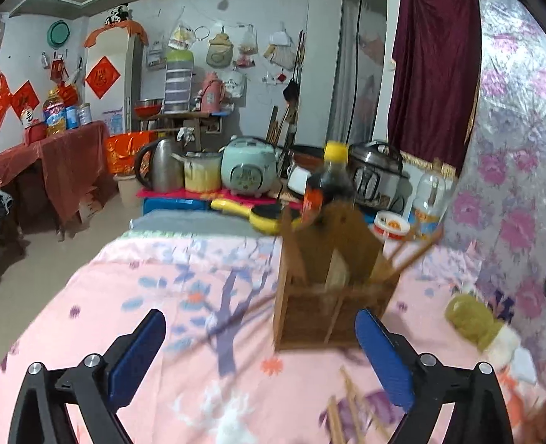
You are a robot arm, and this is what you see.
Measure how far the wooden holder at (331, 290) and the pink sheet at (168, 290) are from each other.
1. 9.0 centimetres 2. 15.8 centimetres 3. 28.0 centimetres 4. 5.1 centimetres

3

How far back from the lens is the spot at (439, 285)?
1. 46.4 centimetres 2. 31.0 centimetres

1

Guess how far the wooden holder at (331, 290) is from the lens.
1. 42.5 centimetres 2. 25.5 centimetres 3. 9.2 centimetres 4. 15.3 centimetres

2

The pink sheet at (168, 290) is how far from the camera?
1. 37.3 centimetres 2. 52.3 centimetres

1

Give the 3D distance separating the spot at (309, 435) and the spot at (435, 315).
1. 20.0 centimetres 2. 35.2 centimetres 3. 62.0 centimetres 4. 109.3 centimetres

2

